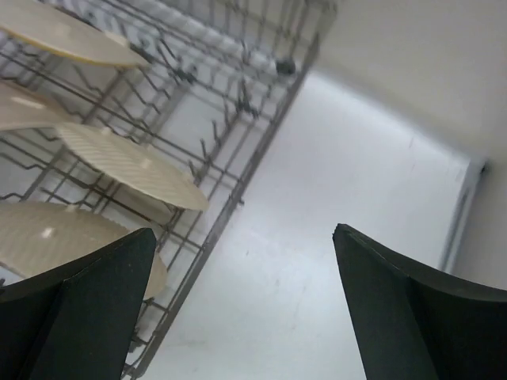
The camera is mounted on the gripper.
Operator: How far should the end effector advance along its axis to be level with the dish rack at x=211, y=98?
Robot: 14.4 inches from the fingertips.
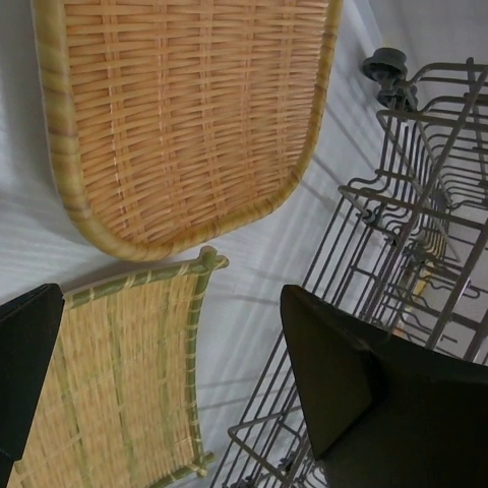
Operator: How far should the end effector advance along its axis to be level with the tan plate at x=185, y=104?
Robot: 4.1 inches from the fingertips.
